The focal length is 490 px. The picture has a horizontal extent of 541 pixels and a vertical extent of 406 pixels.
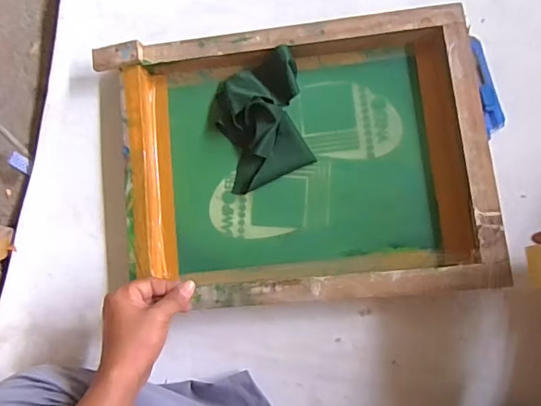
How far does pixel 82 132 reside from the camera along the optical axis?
700 mm

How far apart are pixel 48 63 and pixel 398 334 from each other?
24.65 inches

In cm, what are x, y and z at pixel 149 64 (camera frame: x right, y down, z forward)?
(-16.4, -18.7, 66.6)

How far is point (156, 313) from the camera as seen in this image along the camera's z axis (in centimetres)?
52.3

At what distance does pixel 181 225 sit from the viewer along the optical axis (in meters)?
0.669

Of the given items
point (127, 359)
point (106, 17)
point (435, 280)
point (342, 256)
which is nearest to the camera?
point (127, 359)

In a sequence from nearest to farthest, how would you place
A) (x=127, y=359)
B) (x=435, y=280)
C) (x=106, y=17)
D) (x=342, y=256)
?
(x=127, y=359), (x=435, y=280), (x=342, y=256), (x=106, y=17)

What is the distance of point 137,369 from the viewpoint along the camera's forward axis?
0.487 m

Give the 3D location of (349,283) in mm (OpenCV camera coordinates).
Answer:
(95, 96, 586)

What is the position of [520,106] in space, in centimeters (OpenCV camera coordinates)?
(31.9, -12.3, 62.7)

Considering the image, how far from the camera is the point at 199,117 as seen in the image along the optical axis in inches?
27.01

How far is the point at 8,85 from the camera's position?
0.744 meters

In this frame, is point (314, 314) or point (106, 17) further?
point (106, 17)

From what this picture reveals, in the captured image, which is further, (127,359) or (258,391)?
(258,391)

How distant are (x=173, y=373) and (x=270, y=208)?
0.248 metres

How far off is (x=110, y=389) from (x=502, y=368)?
0.440m

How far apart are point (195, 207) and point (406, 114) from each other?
30.7 cm

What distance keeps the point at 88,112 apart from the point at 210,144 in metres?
0.186

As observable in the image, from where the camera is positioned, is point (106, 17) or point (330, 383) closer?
point (330, 383)

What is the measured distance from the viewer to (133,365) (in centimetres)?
48.7

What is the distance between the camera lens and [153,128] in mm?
667

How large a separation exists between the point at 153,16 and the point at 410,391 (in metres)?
0.613

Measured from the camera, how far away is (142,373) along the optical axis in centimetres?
49.2
